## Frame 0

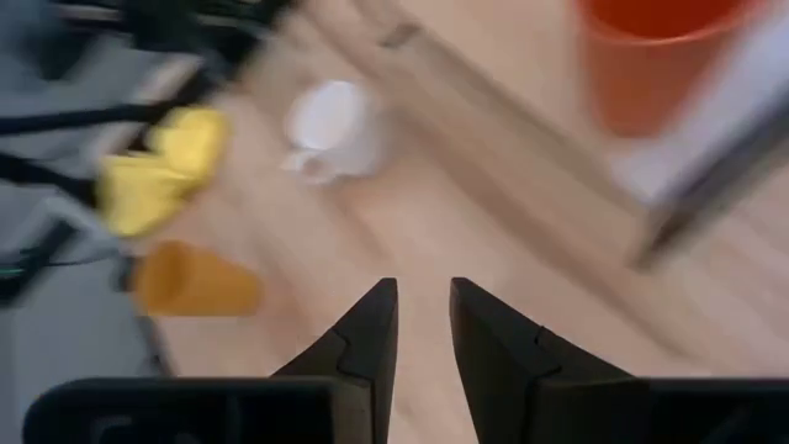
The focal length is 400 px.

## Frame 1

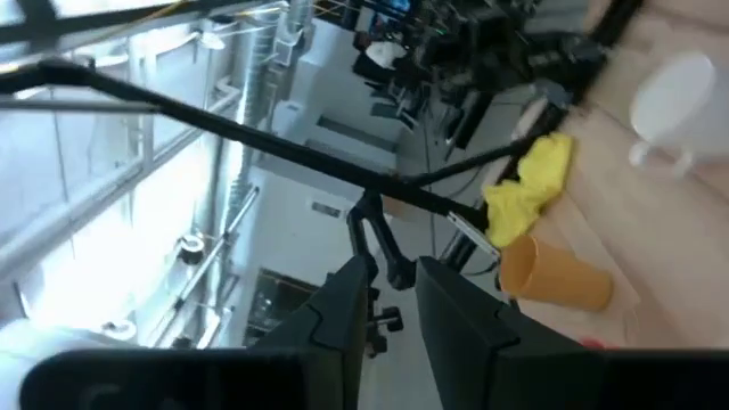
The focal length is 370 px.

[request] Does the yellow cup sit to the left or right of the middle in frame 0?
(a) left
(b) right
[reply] (a)
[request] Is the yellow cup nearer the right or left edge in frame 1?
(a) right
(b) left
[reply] (a)
